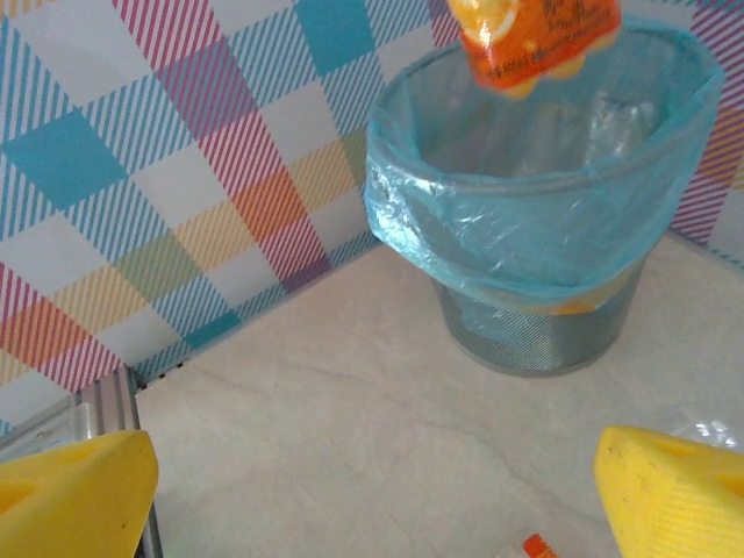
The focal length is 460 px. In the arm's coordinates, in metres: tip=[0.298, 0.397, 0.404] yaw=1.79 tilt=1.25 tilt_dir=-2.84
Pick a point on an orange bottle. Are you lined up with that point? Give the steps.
Orange bottle: pixel (537, 42)
Where the gripper would land if lowered straight down: below the image
Offset right in the image: about 0.072 m
Offset up in the image: about 0.157 m
Image right, in the arm's axes = (cos(yaw), sin(yaw)) = (cos(1.79), sin(1.79)) = (-0.217, 0.976)
Image up, in the arm's axes = (-sin(yaw), cos(yaw)) = (-0.976, -0.217)
Move = offset right * image right + offset up * image up = 0.072 * (-0.217, 0.976) + 0.157 * (-0.976, -0.217) = (-0.169, 0.036) m
Goal = tip + move = (0.298, 0.397) + (-0.169, 0.036) = (0.129, 0.433) m
Length of the move = sqrt((-0.169)^2 + 0.036^2) = 0.173 m
Lined up (within 0.02 m)? 0.173 >= 0.02, so no
